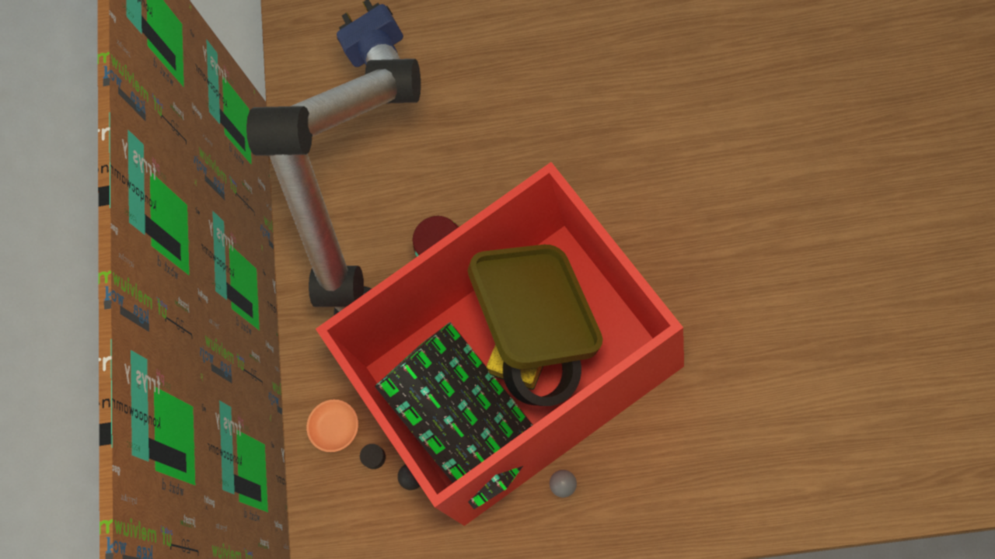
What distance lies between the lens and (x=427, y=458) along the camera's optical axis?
182.7 centimetres

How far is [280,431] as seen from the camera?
257.0cm

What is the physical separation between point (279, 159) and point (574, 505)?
661 millimetres

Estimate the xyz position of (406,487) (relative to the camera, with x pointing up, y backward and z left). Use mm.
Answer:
(-306, -1795, 133)

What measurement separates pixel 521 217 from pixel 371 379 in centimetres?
33.1

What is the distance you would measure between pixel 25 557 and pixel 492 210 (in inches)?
66.09

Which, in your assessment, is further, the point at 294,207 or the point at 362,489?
the point at 362,489

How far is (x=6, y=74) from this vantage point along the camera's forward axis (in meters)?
3.180

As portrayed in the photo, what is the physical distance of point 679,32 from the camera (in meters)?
1.982

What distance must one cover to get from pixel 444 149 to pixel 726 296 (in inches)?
20.09

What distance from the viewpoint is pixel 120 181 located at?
6.370ft

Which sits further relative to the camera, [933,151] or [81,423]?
[81,423]

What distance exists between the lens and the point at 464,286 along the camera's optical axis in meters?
1.862

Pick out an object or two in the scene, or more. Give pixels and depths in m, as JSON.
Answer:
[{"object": "tray", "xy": [534, 306], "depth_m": 1.709}, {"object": "bowl", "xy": [332, 425], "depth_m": 1.866}]

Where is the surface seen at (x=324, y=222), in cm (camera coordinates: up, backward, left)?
(7.7, -164.3, 23.2)

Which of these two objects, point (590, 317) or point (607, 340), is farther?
point (607, 340)

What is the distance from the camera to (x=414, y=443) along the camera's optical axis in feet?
5.855

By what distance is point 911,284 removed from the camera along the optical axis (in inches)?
70.96
